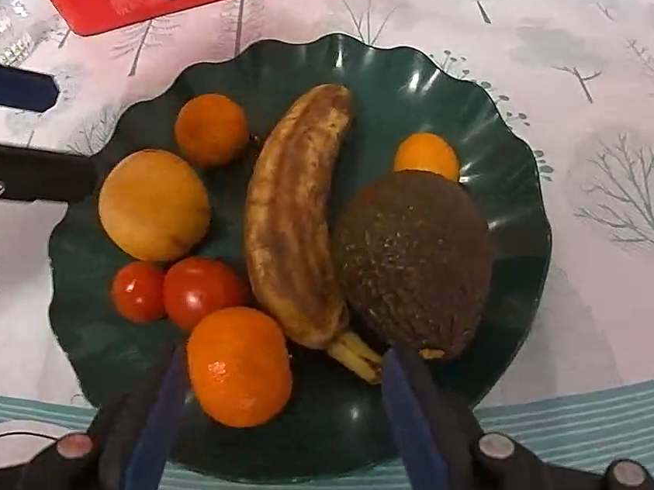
Q: From this view, does the avocado appear narrower than 2.7 cm?
A: no
Q: Which horizontal direction in the frame leads the tree-print cloth at (631,201) to the brown banana?
A: left
Q: left or right: which way does the yellow round fruit at (154,205) go to reach the brown banana?
A: right
Q: To reach the avocado, which way would the tree-print cloth at (631,201) need to slide across the image, right or left?
A: left
Q: If the dark green scalloped plate at (508,214) stays put, which way does the yellow round fruit at (154,205) go to reach it, right or left?
A: right
